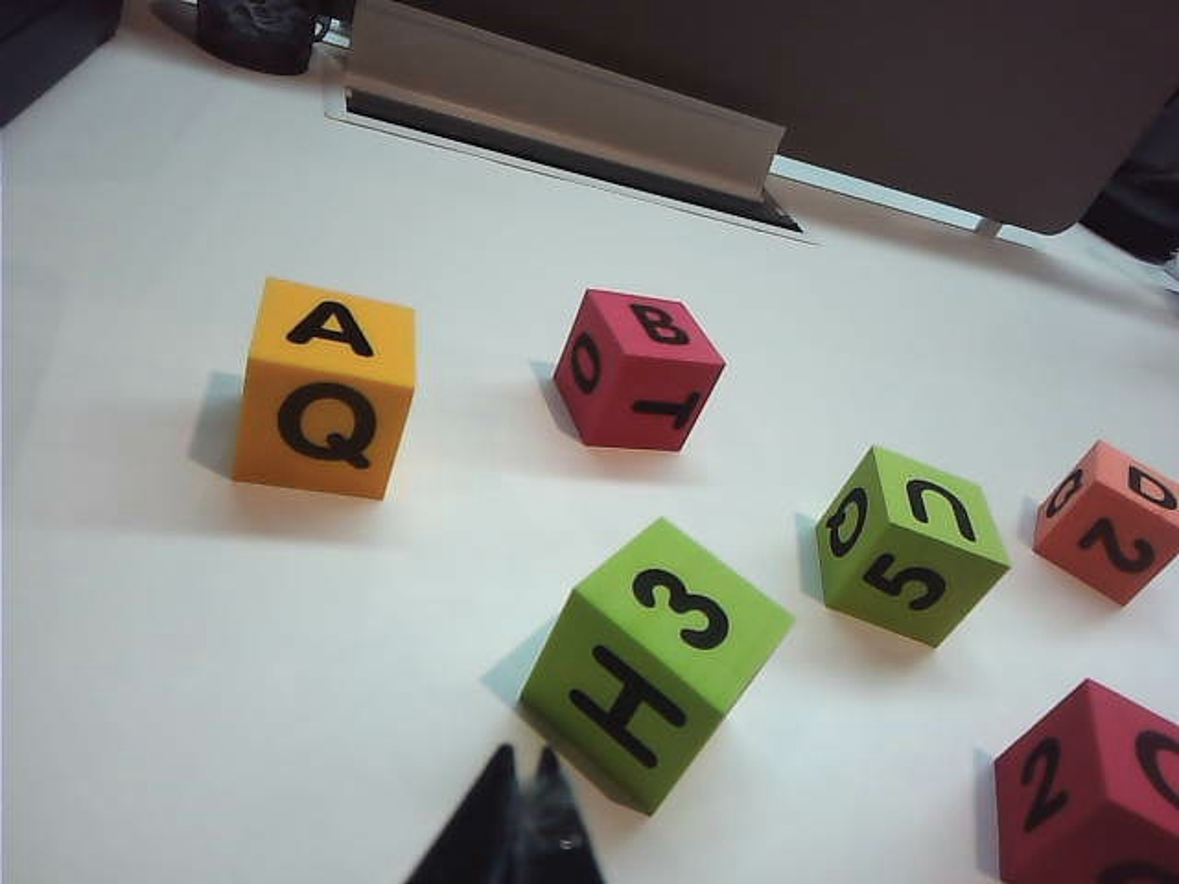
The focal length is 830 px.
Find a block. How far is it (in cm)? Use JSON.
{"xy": [328, 369], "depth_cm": 26.2}
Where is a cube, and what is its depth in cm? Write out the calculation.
Position in the image: (910, 544)
Edges: (824, 515), (995, 580)
Apparent span = sqrt((995 - 824)**2 + (580 - 515)**2) = 183 px
Actual span ~ 7.3 cm
Distance = focal length * actual span / apparent span = 830 * 7.3 / 183 = 33.1 cm
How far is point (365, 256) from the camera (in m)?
0.424
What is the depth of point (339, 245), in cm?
42.6
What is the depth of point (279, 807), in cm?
20.5
